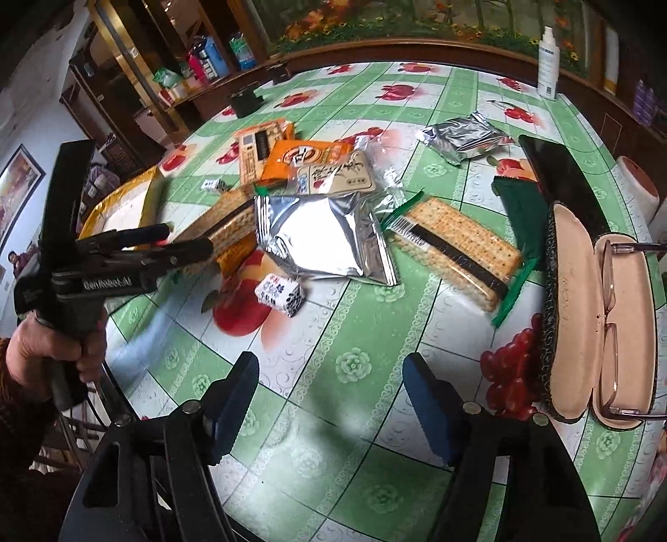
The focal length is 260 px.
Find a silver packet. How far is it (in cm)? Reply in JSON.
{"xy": [318, 236], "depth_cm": 17.2}
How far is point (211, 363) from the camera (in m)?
0.182
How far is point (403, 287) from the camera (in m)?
0.170
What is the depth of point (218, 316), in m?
0.201
